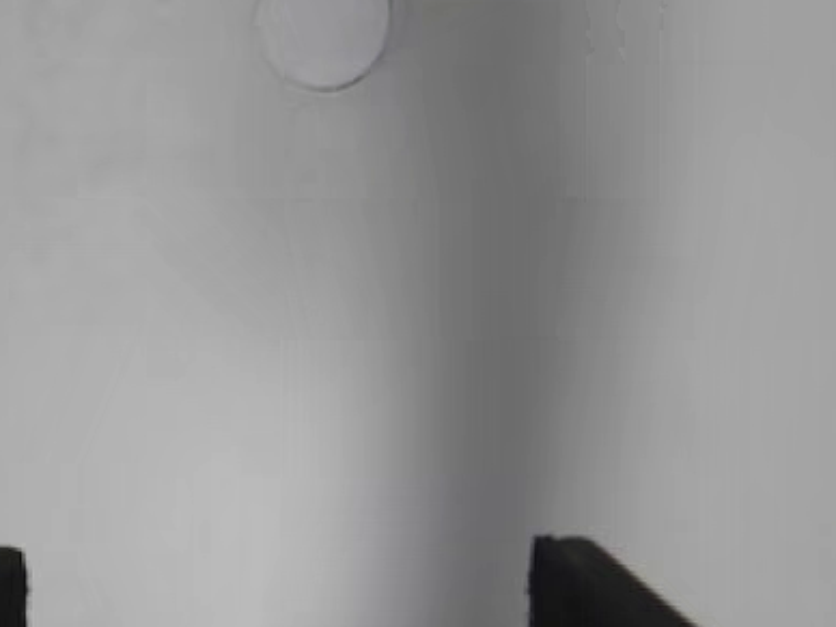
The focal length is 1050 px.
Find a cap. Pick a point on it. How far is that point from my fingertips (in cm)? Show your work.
Where the fingertips would meet: pixel (279, 621), depth: about 12.1 cm
Cap: pixel (326, 14), depth: about 31.6 cm
Forward = object depth - fingertip depth = 31.6 - 12.1 = 19.5 cm
Right of the fingertips: about 1.2 cm
Down from the fingertips: about -14.0 cm
Straight-line distance = sqrt(forward^2 + right^2 + down^2) = sqrt(19.5^2 + 1.2^2 + (-14.0)^2) = 24.0 cm
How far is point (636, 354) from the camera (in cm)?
32.8
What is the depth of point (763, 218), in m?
0.32
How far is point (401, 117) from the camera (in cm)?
32.0
